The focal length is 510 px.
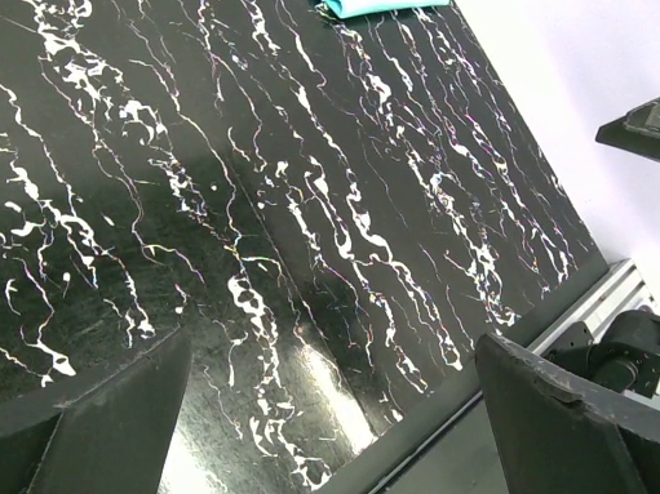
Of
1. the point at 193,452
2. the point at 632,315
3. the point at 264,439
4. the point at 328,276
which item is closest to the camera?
the point at 193,452

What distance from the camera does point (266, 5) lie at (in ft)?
1.997

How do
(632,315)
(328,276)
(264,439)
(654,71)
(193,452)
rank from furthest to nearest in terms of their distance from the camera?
(654,71)
(632,315)
(328,276)
(264,439)
(193,452)

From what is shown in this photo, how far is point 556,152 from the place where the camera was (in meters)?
0.811

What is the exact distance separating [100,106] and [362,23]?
376 mm

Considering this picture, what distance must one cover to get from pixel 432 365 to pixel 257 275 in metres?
0.217

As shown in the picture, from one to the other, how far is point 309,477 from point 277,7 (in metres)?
0.526

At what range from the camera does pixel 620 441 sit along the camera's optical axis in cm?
7.3

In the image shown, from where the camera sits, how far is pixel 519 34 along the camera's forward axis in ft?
2.694

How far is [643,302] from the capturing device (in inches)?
31.48

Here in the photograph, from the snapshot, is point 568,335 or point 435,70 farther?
point 435,70

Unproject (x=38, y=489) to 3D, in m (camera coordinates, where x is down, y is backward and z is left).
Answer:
(0.036, -0.073, 0.044)

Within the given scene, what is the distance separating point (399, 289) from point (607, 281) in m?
0.410

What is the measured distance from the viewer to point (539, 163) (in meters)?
0.783

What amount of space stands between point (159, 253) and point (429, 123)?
41.0 cm

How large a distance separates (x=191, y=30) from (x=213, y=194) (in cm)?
18.9

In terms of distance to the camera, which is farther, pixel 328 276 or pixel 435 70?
pixel 435 70

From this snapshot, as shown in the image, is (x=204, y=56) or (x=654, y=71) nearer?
(x=204, y=56)

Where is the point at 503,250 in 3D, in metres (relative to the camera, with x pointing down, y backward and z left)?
(0.006, -0.668, -0.231)

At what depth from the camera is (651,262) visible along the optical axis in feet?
2.639

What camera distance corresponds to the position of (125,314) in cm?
40.8

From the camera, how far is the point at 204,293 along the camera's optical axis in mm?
447

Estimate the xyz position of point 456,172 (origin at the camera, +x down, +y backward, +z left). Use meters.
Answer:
(-0.099, -0.676, -0.169)
